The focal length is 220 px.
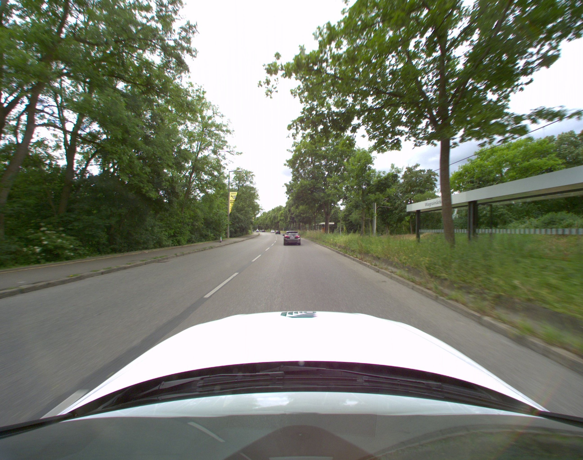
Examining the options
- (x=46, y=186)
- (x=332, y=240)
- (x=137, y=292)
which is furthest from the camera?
(x=332, y=240)

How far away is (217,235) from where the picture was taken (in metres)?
30.9

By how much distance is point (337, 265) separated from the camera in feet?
30.9

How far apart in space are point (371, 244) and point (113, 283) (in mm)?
10376

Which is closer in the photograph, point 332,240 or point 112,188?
point 112,188

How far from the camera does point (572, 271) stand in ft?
11.2

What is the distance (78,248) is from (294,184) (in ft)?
70.6

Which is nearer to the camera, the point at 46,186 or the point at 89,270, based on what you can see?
the point at 89,270

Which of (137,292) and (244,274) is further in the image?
(244,274)

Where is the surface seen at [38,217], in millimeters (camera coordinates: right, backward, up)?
(-14149, -11988, 618)

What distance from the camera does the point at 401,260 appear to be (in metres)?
7.22

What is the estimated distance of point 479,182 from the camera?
27.8 m

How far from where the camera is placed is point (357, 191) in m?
16.9

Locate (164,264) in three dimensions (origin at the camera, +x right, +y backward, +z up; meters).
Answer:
(-6.11, -10.20, -1.67)

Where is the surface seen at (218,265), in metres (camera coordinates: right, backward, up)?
(-3.51, -9.89, -1.64)

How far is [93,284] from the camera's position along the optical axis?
652 cm

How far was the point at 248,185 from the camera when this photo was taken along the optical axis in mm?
49024

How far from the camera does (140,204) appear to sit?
14789mm

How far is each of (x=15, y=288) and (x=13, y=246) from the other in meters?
4.48

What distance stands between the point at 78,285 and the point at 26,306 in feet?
6.11

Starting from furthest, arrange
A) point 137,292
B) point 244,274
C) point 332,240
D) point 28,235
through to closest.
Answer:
point 332,240 > point 28,235 > point 244,274 > point 137,292

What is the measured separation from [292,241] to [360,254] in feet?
38.5

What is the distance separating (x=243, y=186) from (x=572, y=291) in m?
48.0
